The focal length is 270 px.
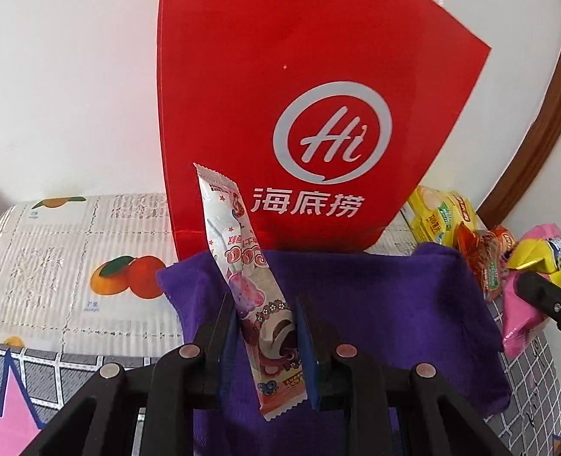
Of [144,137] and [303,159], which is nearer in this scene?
[303,159]

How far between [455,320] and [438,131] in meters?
0.23

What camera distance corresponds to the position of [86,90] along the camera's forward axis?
187 millimetres

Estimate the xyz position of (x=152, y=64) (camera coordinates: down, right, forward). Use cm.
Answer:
(-15.7, -11.8, 19.4)

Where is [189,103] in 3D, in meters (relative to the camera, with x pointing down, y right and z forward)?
(-0.071, -0.050, 0.132)

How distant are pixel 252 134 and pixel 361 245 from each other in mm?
187

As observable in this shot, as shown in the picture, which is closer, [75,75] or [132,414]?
[132,414]

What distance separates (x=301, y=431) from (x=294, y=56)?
0.26 m

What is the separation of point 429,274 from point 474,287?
0.245ft

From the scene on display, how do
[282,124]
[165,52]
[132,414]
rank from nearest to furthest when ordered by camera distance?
[132,414] → [165,52] → [282,124]

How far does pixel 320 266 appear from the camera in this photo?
0.829 ft

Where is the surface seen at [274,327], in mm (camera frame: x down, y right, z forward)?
(41, -2, 104)

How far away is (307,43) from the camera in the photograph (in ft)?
0.38

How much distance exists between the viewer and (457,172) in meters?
0.42

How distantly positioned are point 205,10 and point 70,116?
0.720ft

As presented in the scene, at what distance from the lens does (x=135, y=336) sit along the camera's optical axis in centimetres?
19.1

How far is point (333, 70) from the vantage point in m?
0.13

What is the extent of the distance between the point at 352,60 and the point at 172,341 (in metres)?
0.25

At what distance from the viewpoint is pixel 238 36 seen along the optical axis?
0.349 feet

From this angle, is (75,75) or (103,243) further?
(103,243)

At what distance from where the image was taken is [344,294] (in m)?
0.26

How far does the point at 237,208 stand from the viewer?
0.13m

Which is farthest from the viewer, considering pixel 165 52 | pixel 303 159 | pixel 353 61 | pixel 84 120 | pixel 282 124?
pixel 84 120
